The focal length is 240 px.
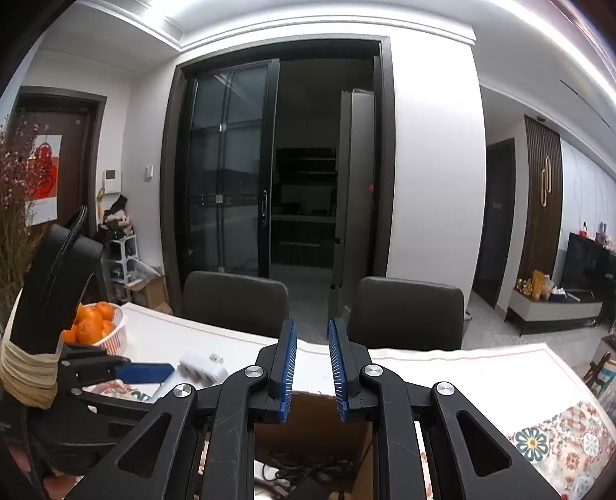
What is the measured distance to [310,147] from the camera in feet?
9.886

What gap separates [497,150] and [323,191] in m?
2.540

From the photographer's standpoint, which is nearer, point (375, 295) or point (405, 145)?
point (375, 295)

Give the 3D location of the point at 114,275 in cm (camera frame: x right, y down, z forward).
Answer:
(-157.1, 8.1, 141.3)

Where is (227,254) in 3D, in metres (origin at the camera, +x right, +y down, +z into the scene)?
(-0.581, -0.076, 1.568)

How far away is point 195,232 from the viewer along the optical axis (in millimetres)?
1563

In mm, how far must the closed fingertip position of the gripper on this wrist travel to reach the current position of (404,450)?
92

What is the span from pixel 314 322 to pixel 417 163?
147.0 cm

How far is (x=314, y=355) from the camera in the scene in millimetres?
509

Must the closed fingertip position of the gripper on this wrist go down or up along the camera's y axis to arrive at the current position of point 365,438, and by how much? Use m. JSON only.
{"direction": "down", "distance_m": 0.154}

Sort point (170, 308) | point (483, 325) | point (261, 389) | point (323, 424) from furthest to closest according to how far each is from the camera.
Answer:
point (483, 325) → point (170, 308) → point (323, 424) → point (261, 389)

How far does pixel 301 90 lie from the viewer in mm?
2119

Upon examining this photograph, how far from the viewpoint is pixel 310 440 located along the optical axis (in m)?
0.239

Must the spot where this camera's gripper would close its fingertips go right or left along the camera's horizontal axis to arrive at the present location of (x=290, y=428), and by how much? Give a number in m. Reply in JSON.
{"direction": "left", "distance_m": 0.026}

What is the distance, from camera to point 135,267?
145.5 cm

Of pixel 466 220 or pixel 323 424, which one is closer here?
pixel 323 424

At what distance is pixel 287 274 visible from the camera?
3.149m

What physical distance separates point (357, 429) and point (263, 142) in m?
1.479

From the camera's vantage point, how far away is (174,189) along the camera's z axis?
146.2cm

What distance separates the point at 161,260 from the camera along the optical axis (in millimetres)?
1539

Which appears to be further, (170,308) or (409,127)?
(170,308)

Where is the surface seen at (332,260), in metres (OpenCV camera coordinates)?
(0.280, -0.066, 3.250)

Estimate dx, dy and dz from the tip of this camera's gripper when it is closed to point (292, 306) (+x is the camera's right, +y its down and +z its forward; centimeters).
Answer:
(-18.1, 36.3, 212.0)

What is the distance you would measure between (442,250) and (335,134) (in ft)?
7.965

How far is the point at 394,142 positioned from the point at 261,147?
0.785 metres

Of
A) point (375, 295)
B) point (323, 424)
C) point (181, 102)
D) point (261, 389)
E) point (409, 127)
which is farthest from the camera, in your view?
point (181, 102)

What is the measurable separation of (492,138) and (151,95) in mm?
3791
